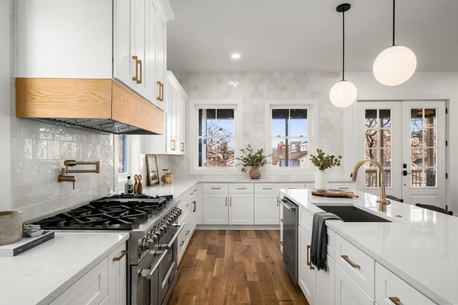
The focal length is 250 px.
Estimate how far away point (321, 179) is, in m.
2.570
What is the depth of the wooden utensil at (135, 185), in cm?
281.6
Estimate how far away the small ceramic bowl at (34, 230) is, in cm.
117.8
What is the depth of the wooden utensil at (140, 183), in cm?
275.8
